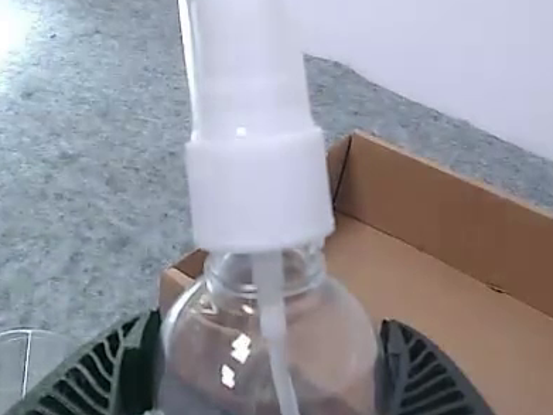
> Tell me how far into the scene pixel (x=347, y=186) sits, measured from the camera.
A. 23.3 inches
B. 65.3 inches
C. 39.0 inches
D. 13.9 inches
D.
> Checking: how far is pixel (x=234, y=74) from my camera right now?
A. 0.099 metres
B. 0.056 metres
A.
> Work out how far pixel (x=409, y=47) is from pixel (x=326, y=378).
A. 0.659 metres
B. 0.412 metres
B.
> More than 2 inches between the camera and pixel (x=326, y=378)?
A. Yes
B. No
A.
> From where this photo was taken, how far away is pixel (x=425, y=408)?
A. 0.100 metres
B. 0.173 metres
A.
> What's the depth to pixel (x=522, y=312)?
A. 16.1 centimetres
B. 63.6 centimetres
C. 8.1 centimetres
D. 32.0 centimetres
D.
